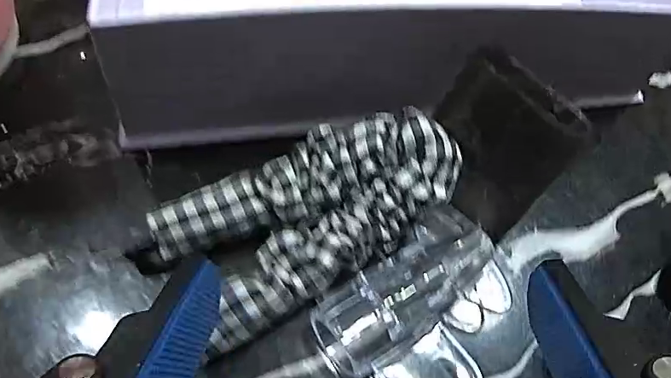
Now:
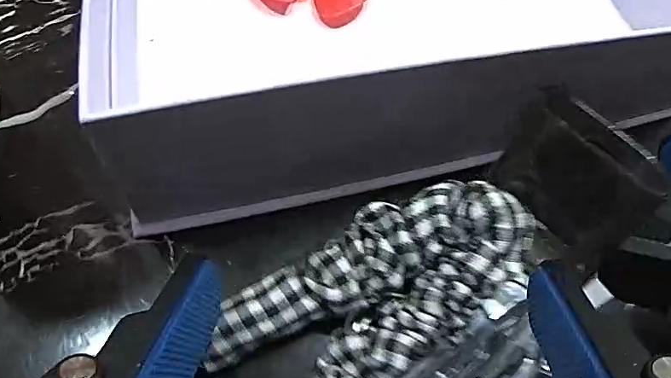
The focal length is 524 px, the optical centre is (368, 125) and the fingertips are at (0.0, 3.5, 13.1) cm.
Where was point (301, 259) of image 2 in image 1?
[255, 166]
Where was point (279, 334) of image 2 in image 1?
[229, 232]
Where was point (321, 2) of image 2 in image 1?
out of view
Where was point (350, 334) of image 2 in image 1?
[286, 229]
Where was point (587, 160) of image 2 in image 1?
[516, 105]
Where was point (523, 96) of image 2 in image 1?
[471, 54]
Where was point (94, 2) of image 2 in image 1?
out of view
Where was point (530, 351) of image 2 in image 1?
[450, 274]
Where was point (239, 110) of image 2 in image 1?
[227, 33]
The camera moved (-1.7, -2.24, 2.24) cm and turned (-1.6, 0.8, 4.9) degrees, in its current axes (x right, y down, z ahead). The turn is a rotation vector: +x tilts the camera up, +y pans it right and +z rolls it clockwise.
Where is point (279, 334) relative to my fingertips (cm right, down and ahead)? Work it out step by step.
Match in image 1: (229, 232)
Lens distortion: too large to triangulate
Depth by eye: about 12.2 cm
Right of the camera: about -2.2 cm
Down from the camera: about 5.2 cm
Offset = (right, down, depth) - fingertips = (-2.2, 5.2, 12.2) - (0.0, 3.5, 13.1) = (-2.2, 1.7, -0.9) cm
Between the fingers? maybe
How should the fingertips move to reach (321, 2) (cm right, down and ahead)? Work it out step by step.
Match in image 1: out of view, so can't triangulate
Depth by eye: about 19.5 cm
Right of the camera = (x - centre x) * depth / focal length = (321 - 368) * 19.5 / 524 = -1.7 cm
Down from the camera = (y - centre y) * depth / focal length = (2 - 125) * 19.5 / 524 = -4.6 cm
Offset = (right, down, depth) - fingertips = (-1.7, -4.6, 19.5) - (0.0, 3.5, 13.1) = (-1.7, -8.1, 6.4) cm
Between the fingers? no
